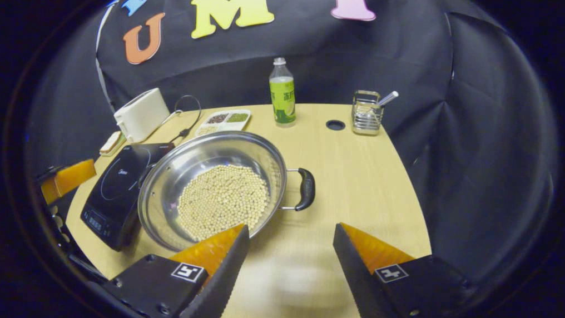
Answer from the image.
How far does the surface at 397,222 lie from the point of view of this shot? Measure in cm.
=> ~24.2 centimeters
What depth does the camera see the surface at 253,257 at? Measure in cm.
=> ~23.0 centimeters
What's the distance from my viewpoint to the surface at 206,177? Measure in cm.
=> ~34.3 centimeters
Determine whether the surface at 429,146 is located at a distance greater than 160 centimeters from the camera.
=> nope
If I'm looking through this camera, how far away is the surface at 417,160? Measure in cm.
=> ~77.1 centimeters
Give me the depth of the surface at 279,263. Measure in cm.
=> ~22.0 centimeters
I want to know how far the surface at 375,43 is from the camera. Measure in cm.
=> ~46.6 centimeters
